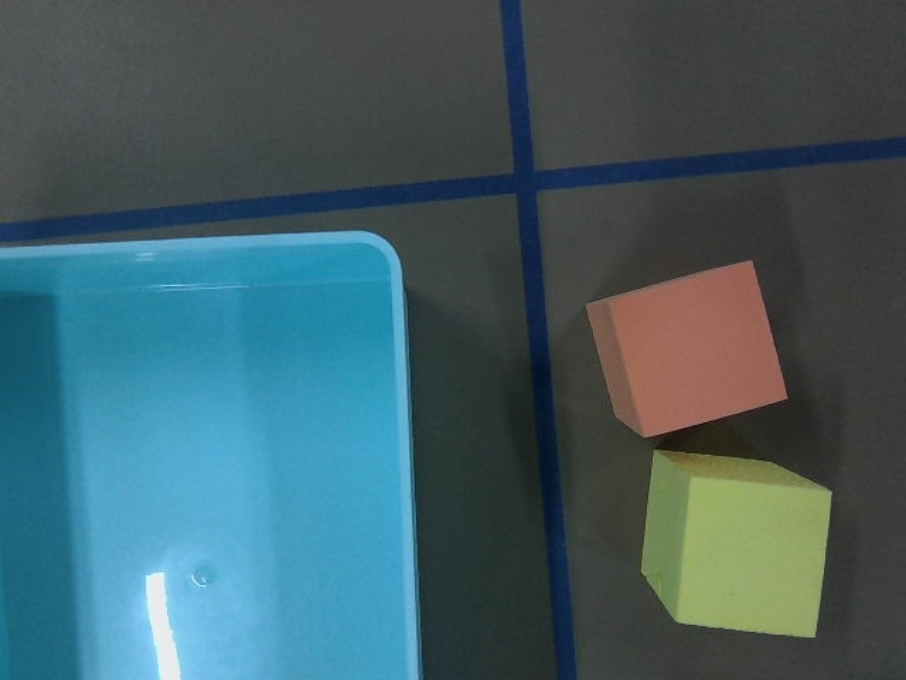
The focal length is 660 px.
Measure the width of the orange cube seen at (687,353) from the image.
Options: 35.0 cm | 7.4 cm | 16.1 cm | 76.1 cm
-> 7.4 cm
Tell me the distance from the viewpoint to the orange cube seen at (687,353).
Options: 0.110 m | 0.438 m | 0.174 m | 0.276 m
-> 0.276 m
